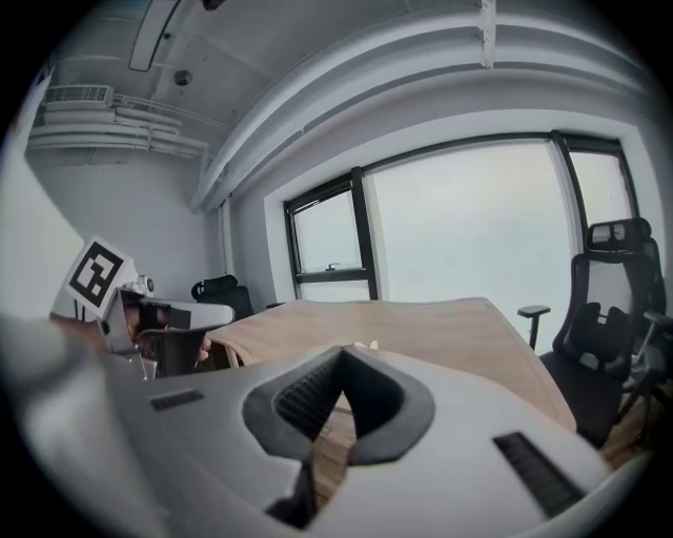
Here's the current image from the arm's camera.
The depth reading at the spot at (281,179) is 1.31 metres.
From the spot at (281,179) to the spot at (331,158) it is 0.56 metres.
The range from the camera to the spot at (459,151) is 0.84 metres.
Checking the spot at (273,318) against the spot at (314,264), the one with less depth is the spot at (273,318).
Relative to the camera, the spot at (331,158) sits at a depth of 1.02 metres.
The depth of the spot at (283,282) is 1.58 metres.
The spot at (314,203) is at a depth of 1.51 metres.
